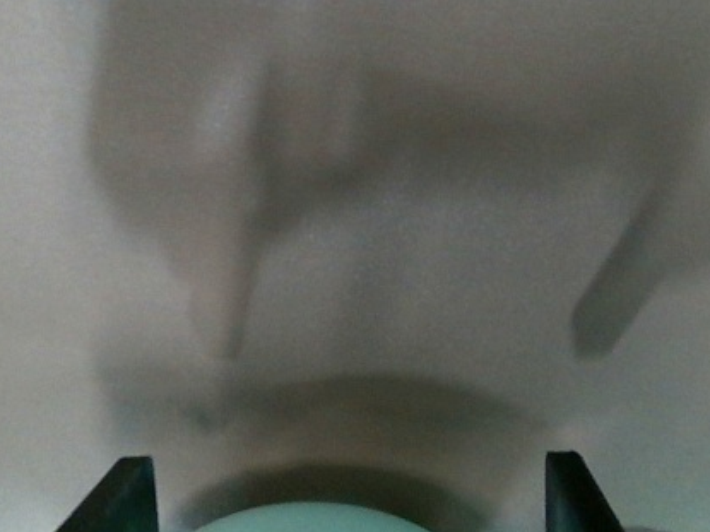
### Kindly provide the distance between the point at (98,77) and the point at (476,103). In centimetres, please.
7.5 cm.

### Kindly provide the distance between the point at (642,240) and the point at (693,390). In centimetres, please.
5.5 cm.

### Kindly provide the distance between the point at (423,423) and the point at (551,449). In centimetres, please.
3.8 cm.

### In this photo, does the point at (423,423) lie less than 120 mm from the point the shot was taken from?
No.

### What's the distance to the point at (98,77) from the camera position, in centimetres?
13.2 cm.

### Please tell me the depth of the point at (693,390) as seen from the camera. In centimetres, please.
17.3 cm.

